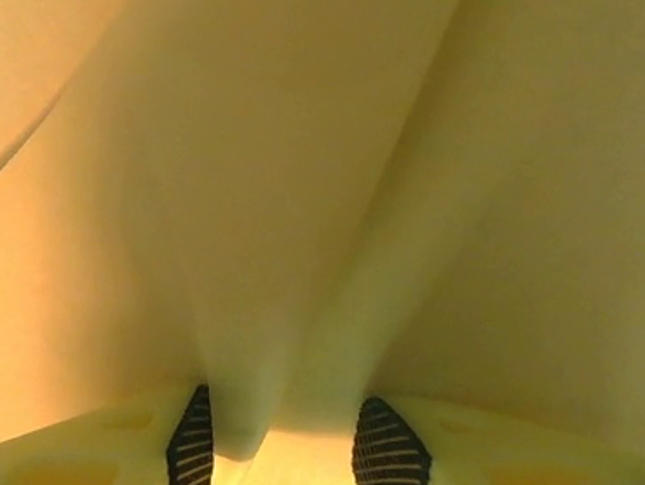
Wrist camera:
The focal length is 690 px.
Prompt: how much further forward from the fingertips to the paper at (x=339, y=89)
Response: ~0.007 m.

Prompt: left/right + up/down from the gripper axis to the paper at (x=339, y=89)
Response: Right 0.004 m, then up 0.045 m.

